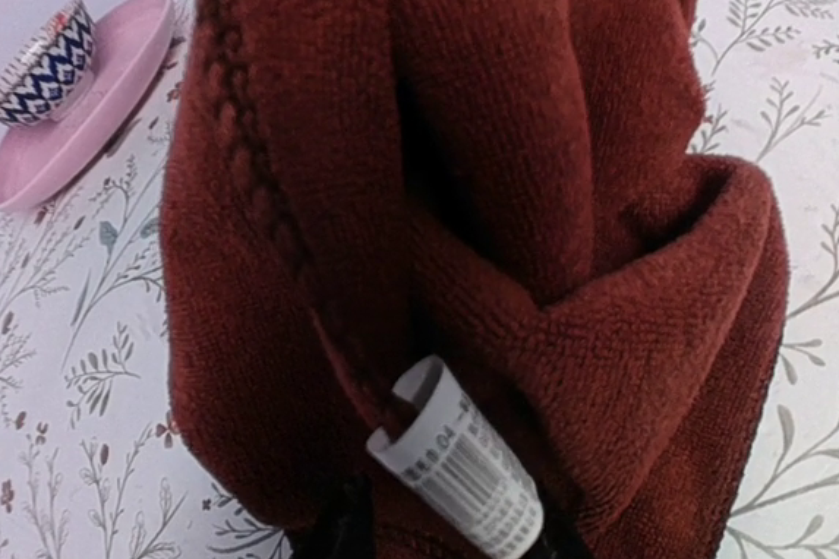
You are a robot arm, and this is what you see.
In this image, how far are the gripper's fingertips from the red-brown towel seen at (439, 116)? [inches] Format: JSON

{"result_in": 2.9}

